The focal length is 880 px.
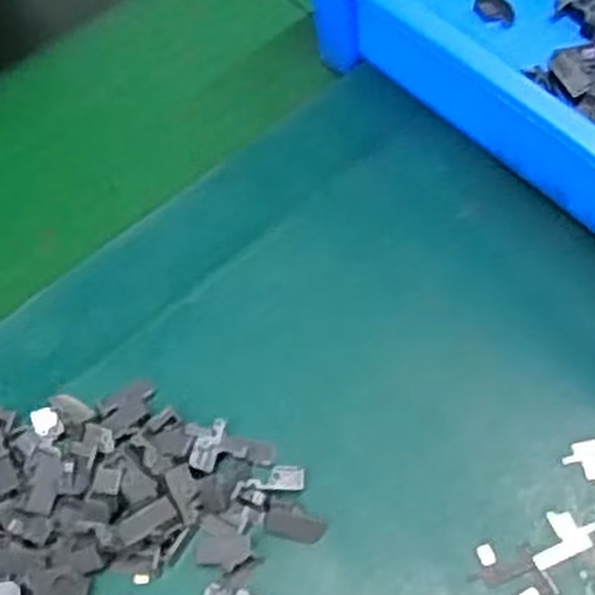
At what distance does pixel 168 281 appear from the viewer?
1.293ft

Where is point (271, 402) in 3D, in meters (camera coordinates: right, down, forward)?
(-0.010, 0.043, 0.359)

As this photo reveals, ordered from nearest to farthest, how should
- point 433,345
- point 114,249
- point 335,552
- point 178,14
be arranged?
1. point 335,552
2. point 433,345
3. point 114,249
4. point 178,14

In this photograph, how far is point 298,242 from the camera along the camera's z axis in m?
0.396

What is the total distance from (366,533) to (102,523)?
0.099 meters

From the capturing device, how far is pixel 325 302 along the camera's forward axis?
38.0cm

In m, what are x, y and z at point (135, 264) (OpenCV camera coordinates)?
(-0.073, -0.015, 0.401)

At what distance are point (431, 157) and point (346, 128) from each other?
0.043m

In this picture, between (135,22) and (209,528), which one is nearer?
(209,528)

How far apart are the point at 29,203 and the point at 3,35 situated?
168 millimetres

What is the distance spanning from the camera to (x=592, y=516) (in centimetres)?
33.0

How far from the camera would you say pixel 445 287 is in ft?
1.247

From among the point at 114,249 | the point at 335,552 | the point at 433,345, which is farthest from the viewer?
the point at 114,249

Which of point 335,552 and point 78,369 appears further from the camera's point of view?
point 78,369

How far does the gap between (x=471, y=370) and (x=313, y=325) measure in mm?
69

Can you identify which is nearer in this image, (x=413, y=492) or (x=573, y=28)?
(x=413, y=492)

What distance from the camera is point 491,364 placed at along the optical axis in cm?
36.3

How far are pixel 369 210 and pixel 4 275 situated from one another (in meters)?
0.171

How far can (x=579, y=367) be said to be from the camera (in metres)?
0.364

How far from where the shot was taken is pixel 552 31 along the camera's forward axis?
1.431ft

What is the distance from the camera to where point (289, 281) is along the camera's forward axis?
387mm

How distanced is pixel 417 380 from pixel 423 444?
2.7 cm

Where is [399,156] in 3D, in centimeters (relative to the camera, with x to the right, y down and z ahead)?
(4.8, -6.6, 41.4)
